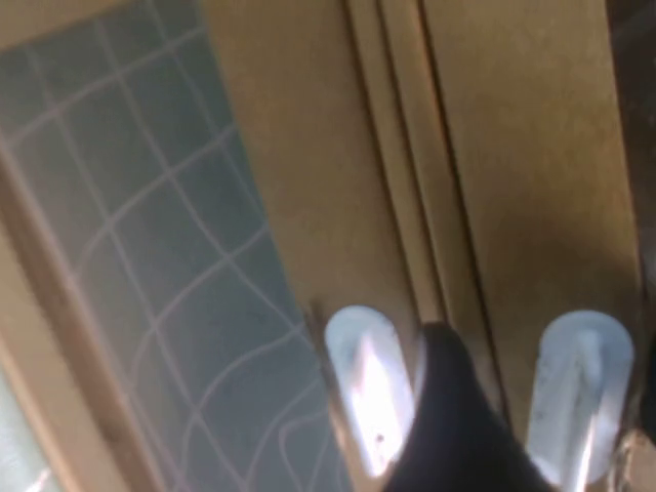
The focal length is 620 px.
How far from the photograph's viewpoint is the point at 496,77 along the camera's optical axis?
0.097m

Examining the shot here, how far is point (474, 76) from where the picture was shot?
3.87 inches

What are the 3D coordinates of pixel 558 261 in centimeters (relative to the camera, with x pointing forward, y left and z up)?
(10.4, -4.0, -0.1)

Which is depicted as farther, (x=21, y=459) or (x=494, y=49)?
(x=21, y=459)

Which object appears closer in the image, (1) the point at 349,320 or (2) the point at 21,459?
(1) the point at 349,320

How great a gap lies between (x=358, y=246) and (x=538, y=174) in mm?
34

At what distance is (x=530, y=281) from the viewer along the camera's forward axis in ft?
0.350

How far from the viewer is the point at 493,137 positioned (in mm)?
101

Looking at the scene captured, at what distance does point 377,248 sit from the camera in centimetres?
11.5

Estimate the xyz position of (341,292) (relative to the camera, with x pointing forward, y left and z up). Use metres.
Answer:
(0.120, -0.004, -0.008)

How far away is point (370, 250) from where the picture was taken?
0.115 metres

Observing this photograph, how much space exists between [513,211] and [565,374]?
3.0 cm

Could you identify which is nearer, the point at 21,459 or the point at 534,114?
the point at 534,114

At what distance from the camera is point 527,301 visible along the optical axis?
0.108 meters

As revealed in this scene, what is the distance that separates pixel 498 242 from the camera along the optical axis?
0.106 meters

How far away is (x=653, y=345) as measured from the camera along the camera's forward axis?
0.349 feet

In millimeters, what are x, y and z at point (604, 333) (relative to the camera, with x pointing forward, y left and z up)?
(104, -47, -13)

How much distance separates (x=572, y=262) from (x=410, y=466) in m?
0.053

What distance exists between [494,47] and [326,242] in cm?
4.5
